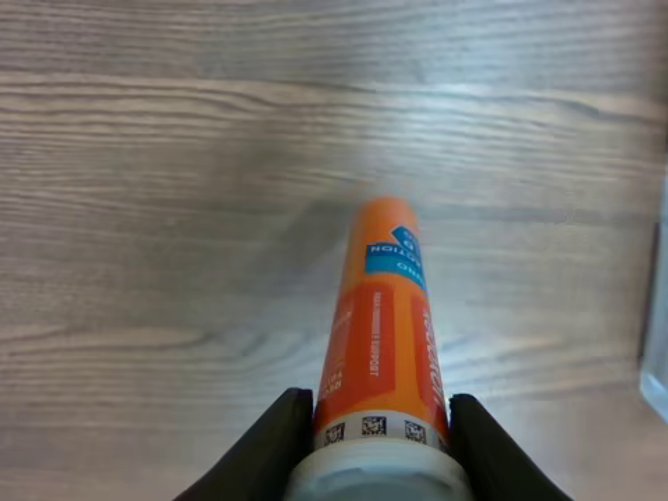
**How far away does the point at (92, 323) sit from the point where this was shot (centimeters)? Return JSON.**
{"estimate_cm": 32.2}

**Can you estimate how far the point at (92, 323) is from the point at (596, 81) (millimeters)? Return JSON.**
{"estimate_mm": 359}

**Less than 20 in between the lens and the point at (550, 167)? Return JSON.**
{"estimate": true}

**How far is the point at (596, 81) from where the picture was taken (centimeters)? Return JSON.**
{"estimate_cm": 25.4}

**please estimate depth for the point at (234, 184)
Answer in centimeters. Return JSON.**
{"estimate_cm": 28.8}

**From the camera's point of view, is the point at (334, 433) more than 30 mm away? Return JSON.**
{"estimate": true}

